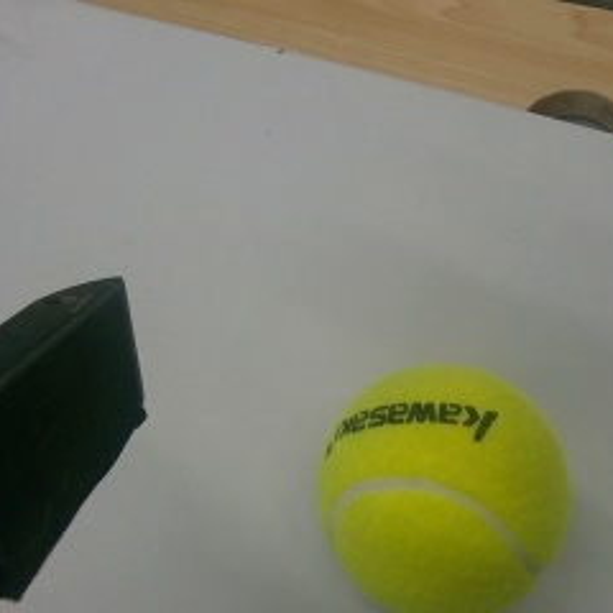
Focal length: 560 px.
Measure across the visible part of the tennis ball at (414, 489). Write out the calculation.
Actual size ≈ 6.4 cm
Opposite edges: (317, 489), (570, 489)
Apparent size = 570 − 317 = 253 px
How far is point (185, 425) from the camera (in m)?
0.21
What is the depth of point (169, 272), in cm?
24.2
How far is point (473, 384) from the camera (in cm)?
13.9
